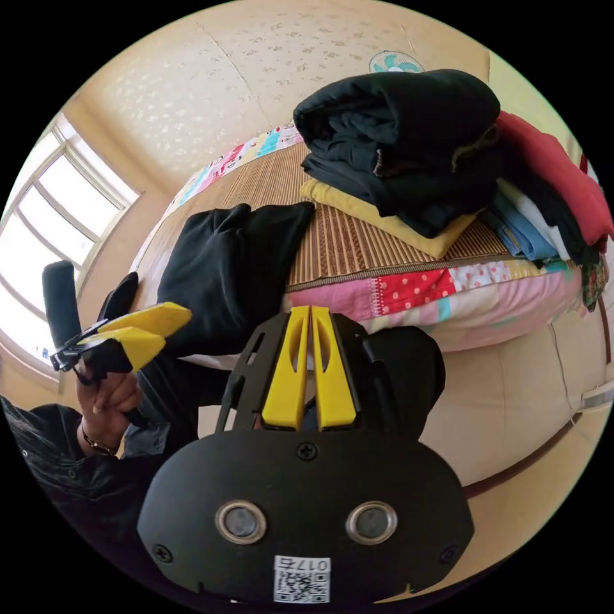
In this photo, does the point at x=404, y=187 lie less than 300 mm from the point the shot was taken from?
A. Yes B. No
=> A
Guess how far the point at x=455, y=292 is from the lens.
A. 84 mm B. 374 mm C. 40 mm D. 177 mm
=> D
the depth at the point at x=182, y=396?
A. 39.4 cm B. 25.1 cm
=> A
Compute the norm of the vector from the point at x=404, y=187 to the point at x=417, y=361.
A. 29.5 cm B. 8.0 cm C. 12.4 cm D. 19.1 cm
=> D
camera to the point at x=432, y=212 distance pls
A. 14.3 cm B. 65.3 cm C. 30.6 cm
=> A
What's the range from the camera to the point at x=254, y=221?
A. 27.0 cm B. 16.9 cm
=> A
